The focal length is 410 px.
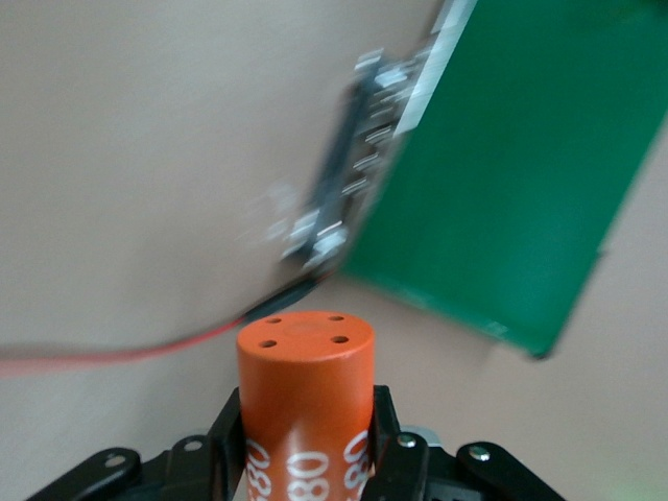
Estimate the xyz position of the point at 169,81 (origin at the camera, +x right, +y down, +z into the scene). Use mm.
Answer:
(-97, -101, 233)

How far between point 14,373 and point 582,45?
0.374 m

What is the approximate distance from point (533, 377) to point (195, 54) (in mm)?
350

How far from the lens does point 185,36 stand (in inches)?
9.10

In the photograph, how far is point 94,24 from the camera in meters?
0.219

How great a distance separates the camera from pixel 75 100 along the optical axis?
0.731ft

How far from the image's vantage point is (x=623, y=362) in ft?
1.193

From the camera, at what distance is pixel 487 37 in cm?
20.5

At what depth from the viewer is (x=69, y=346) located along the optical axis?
0.243m

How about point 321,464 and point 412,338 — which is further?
point 412,338

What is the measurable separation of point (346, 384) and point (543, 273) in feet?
0.568

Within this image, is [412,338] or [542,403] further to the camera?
[542,403]

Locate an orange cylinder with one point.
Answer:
[306, 385]

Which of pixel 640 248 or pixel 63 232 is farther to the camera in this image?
pixel 640 248

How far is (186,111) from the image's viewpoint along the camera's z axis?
0.238 meters

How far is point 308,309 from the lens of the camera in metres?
0.279

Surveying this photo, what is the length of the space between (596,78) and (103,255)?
301mm

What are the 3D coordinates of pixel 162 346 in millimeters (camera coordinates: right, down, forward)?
(-112, 58, 258)
